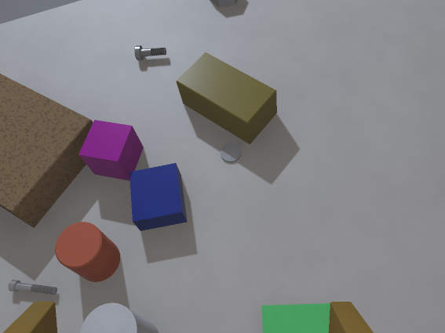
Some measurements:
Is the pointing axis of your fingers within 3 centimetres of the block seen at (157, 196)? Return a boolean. false
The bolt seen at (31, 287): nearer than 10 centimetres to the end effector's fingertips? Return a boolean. false
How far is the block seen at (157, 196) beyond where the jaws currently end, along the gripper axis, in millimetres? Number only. 223
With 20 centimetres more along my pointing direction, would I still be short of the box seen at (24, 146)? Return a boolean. true
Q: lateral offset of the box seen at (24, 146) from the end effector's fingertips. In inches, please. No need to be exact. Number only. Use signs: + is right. -6
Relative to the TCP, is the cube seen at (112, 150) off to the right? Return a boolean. false
